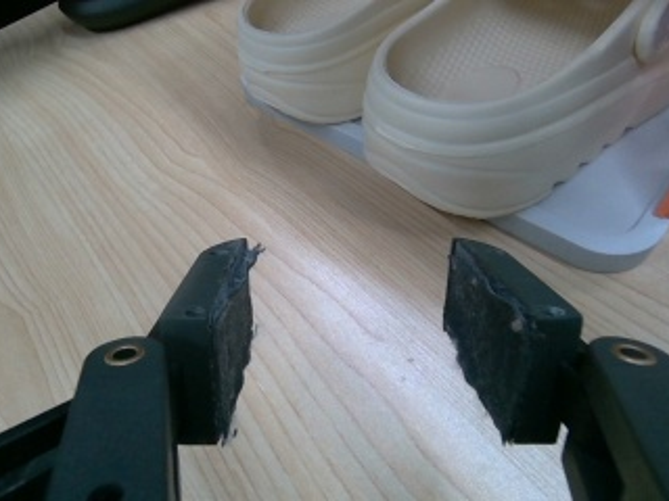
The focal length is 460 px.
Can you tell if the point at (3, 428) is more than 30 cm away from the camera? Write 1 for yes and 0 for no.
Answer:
0
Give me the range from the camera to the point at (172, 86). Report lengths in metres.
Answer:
About 0.308 m.
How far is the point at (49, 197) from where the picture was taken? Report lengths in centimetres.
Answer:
The point at (49, 197) sits about 26.0 cm away.
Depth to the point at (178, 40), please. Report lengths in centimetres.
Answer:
34.3 cm or so.
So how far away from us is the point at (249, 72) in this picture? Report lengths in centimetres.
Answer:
Around 22.8 cm.
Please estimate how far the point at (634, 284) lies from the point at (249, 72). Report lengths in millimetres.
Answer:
Roughly 196 mm in a straight line.
